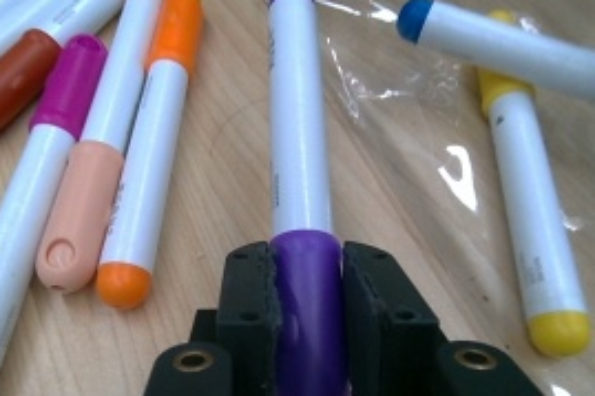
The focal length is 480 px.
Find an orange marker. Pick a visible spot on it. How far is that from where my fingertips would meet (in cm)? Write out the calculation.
Where the fingertips would meet: pixel (304, 276), depth ≈ 11.2 cm
Orange marker: pixel (129, 253), depth ≈ 13.4 cm
Ahead = object depth - fingertip depth = 13.4 - 11.2 = 2.2 cm
Right of the fingertips ≈ -4.7 cm
Down from the fingertips ≈ -0.5 cm
Distance = sqrt(ahead^2 + right^2 + down^2) = sqrt(2.2^2 + (-4.7)^2 + (-0.5)^2) = 5.2 cm
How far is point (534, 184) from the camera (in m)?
0.15
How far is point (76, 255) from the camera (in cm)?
13.3
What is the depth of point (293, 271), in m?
0.10
